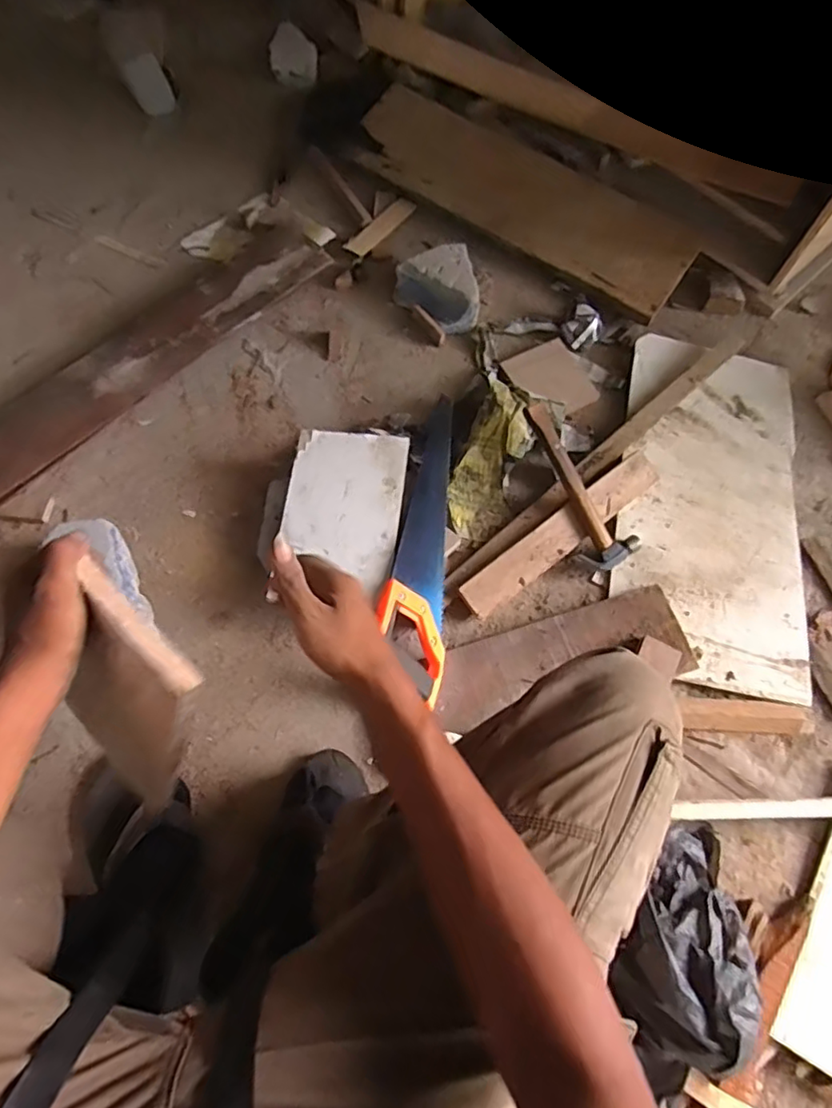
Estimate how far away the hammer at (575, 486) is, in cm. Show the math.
Opposite edges: (526, 410), (628, 556)
Physical size across the line of sight ~ 24.8 cm
Size in the image = sqrt((628 - 526)**2 + (556 - 410)**2) = 178 px
Focal length ~ 600 px
Depth = focal length * physical size / size in the image = 600 * 24.8 / 178 = 83.6 cm
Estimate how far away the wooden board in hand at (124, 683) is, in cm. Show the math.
Opposite edges: (85, 556), (159, 811)
Physical size across the line of sight ~ 21.7 cm
Size in the image = sqrt((159 - 85)**2 + (811 - 556)**2) = 266 px
Depth = focal length * physical size / size in the image = 600 * 21.7 / 266 = 48.9 cm
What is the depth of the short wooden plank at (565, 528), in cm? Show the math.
Opposite edges: (466, 607), (650, 463)
Physical size across the line of sight ~ 32.6 cm
Size in the image = sqrt((650 - 466)**2 + (607 - 463)**2) = 234 px
Depth = focal length * physical size / size in the image = 600 * 32.6 / 234 = 83.6 cm
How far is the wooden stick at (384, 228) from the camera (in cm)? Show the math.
Opposite edges: (351, 253), (410, 202)
Physical size across the line of sight ~ 14.0 cm
Size in the image = sqrt((410 - 351)**2 + (253 - 202)**2) = 78 px
Depth = focal length * physical size / size in the image = 600 * 14.0 / 78 = 107.7 cm
